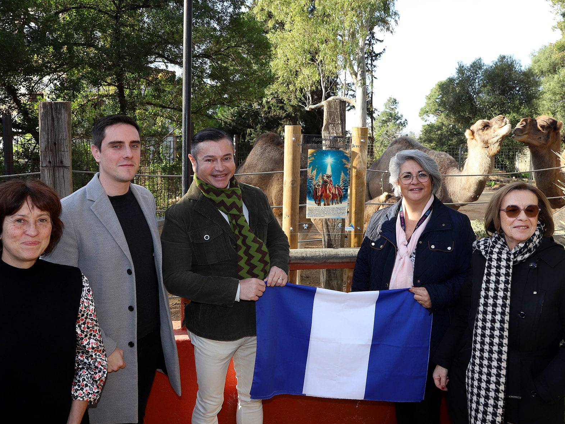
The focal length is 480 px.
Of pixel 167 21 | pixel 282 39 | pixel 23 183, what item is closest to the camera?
pixel 23 183

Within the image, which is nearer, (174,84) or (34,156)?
(34,156)

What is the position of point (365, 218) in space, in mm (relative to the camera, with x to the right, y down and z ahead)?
(1432, 105, 8236)

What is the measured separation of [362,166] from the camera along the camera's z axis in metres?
4.93

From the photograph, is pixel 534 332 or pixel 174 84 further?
pixel 174 84

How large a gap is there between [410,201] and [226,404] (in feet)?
6.32

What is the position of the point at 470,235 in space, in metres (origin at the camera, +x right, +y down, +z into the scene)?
(1.10, 0.13, 2.81)

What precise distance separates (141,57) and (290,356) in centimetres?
1239

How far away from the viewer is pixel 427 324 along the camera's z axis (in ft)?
9.38

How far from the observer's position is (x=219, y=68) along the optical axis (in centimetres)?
1550

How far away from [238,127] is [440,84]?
15.5 metres

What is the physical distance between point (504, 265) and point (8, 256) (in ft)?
7.32

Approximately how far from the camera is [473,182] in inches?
360

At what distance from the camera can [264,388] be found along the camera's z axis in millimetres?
2777

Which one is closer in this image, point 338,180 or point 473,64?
point 338,180

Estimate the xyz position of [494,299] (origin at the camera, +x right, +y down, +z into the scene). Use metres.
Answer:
(1.04, 0.43, 2.36)

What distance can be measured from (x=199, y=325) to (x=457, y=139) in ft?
104

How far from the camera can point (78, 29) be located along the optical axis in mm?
13133

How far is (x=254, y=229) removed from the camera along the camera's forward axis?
279cm

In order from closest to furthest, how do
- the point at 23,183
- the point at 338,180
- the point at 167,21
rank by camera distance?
the point at 23,183 < the point at 338,180 < the point at 167,21

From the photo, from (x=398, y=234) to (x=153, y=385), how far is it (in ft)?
6.43

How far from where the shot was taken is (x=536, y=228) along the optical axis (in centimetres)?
241

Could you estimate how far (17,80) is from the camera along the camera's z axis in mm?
12282
